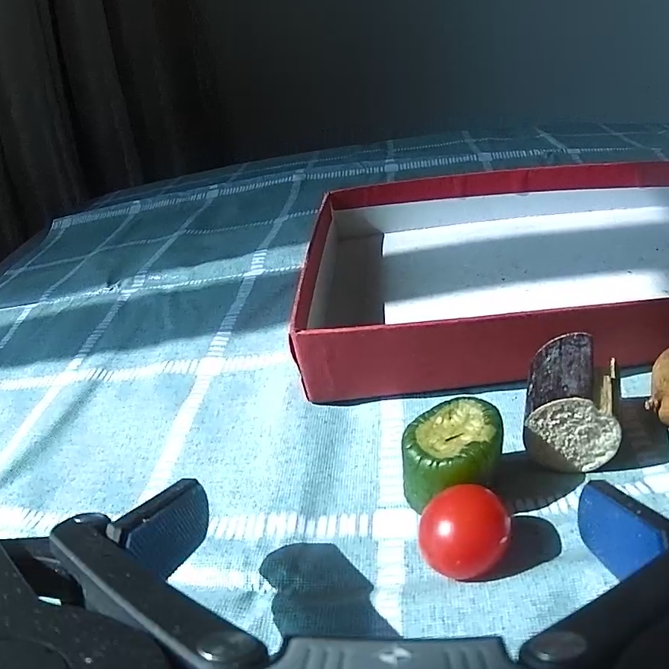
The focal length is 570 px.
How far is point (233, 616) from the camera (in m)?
0.147
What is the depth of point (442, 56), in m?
1.116
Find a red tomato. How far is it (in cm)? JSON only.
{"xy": [465, 531], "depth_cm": 14.4}
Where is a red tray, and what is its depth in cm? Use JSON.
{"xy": [435, 356], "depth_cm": 22.0}
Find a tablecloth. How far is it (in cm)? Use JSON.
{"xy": [68, 359], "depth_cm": 29.4}
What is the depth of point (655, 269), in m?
0.301
